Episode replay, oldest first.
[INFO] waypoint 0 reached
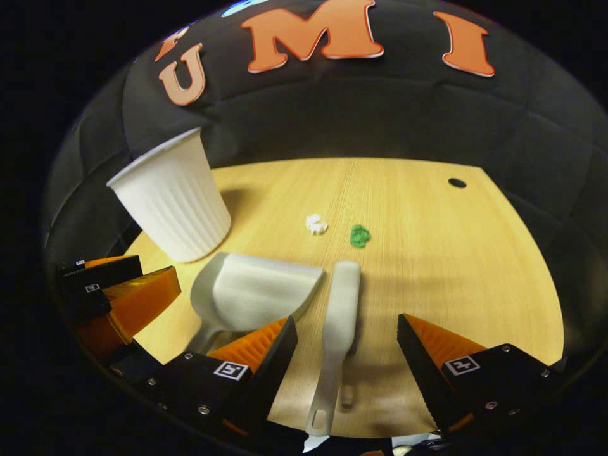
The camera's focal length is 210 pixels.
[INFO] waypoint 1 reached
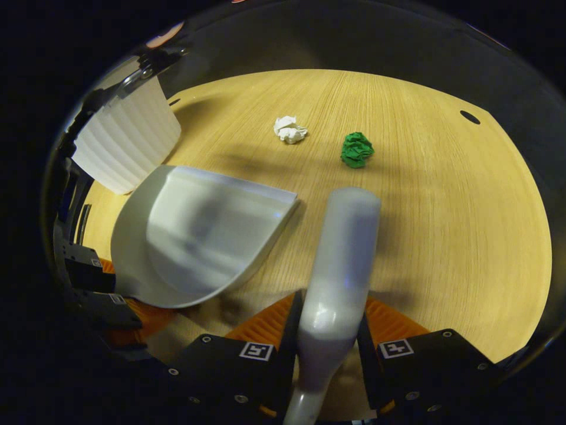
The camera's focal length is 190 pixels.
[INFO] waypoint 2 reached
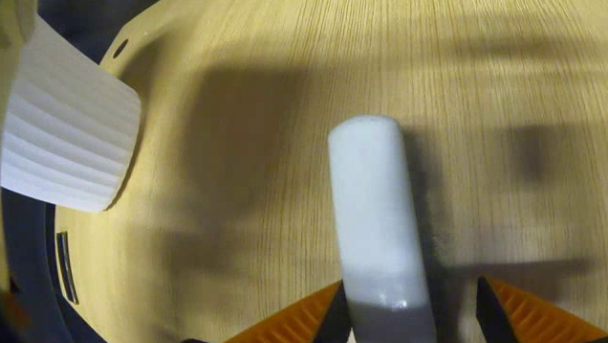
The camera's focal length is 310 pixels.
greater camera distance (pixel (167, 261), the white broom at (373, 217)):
pixel (167, 261)
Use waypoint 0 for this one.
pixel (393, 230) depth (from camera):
12.1in
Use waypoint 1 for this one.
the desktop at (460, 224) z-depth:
5.2in
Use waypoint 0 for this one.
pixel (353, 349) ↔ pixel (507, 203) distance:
19.2in
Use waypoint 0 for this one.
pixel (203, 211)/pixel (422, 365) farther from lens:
pixel (203, 211)
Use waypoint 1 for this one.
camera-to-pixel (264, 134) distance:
9.3in
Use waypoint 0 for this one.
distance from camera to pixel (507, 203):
12.1in
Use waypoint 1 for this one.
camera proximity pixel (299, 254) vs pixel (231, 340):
pixel (231, 340)
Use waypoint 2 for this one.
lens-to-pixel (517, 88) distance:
5.2in
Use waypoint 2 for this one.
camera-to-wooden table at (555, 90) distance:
4.8in
